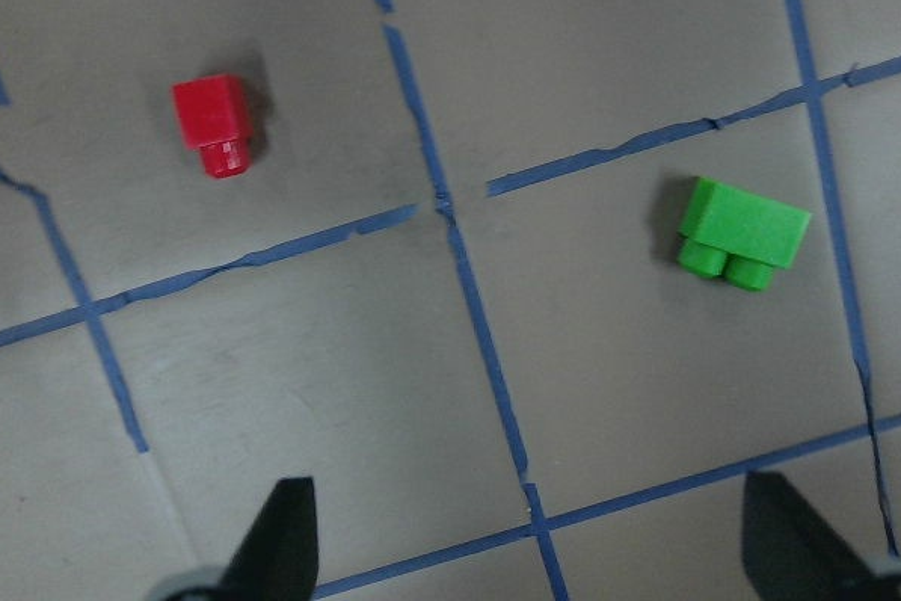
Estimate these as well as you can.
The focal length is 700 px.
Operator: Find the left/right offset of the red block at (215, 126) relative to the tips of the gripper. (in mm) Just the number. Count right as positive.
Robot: -160
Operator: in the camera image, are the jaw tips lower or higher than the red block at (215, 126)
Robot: lower
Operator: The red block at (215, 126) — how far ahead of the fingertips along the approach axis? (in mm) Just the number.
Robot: 251
